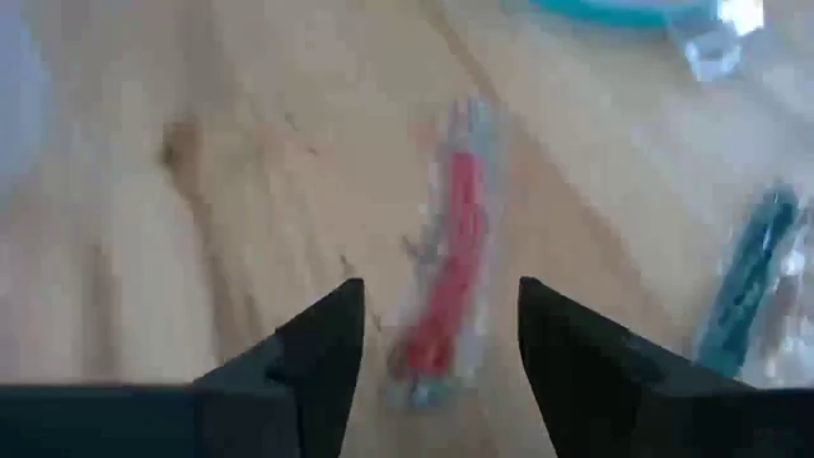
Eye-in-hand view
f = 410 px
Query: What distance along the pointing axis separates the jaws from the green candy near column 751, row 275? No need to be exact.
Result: 3 centimetres.
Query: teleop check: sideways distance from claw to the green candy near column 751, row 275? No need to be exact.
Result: 10 centimetres to the right.
